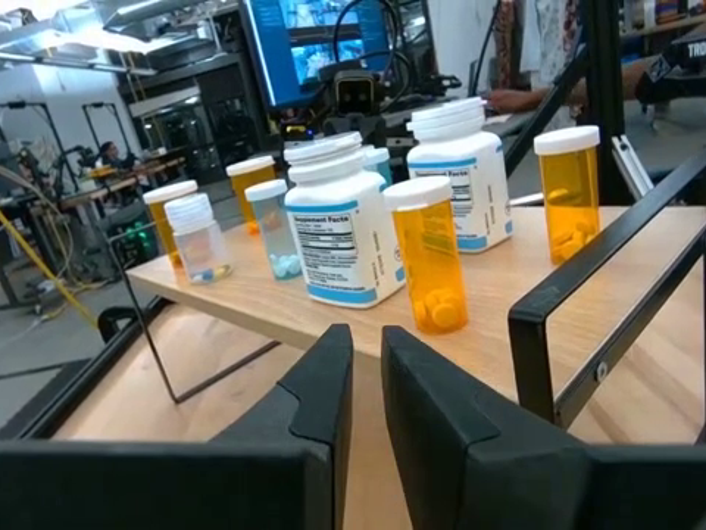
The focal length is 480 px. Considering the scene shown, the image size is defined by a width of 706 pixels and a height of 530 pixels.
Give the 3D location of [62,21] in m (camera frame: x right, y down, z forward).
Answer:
(-2.746, -2.304, 4.291)

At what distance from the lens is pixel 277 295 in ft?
0.967

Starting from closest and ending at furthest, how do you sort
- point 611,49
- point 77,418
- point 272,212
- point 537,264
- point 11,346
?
point 537,264 → point 272,212 → point 77,418 → point 611,49 → point 11,346

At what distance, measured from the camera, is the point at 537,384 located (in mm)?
143

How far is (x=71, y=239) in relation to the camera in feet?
14.660

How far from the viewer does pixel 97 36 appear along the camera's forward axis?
14.500 ft

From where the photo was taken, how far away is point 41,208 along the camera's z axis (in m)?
4.146

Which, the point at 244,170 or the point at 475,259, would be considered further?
the point at 244,170

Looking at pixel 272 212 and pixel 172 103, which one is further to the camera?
pixel 172 103

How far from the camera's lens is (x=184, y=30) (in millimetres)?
4609

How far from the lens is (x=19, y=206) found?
397.7 cm

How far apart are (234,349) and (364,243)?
38.4 centimetres

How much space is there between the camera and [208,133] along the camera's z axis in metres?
4.915

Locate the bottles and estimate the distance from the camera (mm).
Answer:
(344,237), 232 mm

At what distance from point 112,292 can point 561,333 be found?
4.521 meters

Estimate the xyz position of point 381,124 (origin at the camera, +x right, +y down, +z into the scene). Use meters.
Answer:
(0.032, -0.163, 0.558)

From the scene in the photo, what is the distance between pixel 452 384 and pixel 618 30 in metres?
0.759

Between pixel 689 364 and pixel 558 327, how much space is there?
25.8 centimetres
